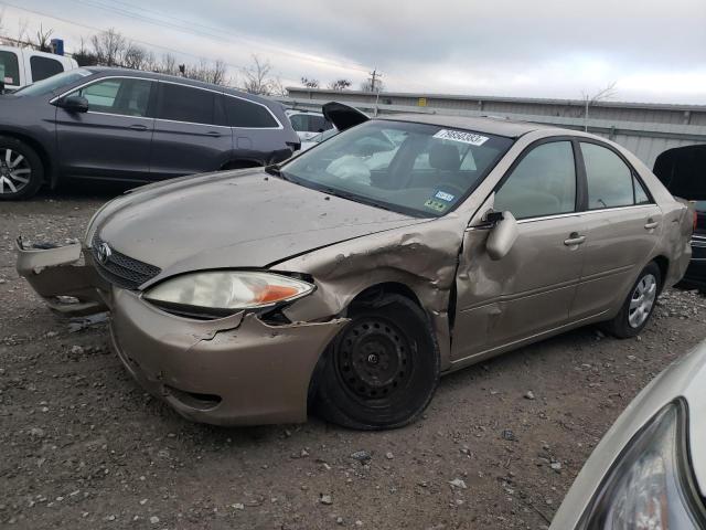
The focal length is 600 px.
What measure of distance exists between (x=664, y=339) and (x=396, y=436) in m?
3.19

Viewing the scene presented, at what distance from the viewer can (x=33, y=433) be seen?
2.70 meters

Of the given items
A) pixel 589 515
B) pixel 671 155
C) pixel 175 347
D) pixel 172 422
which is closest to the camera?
pixel 589 515

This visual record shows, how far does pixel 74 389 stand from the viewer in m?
3.08

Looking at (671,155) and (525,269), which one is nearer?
(525,269)

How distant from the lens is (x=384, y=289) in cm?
296

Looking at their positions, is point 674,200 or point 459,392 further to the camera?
point 674,200

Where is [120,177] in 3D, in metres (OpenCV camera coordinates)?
(-2.85, -1.08, 7.39)

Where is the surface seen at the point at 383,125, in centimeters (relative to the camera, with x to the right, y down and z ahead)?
(21, -96, 415)

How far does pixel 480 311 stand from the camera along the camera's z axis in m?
3.30

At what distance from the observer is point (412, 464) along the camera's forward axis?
2.81 meters

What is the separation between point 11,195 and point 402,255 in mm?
5861

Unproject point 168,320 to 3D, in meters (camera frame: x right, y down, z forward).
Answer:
(-0.77, 0.23, 2.50)

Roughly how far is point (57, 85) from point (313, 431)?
6057mm

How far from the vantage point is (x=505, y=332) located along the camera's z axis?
3.54m

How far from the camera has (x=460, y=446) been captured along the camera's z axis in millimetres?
3023

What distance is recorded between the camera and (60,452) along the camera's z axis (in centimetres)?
260

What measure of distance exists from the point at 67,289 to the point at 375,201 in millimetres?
1814

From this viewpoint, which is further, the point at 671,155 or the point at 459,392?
the point at 671,155

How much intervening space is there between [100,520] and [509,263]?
2344 millimetres

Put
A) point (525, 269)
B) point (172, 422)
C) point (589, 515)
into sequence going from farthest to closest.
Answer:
point (525, 269) > point (172, 422) > point (589, 515)

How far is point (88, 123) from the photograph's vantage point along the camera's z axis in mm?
7078

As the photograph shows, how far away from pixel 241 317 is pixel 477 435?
1480 millimetres
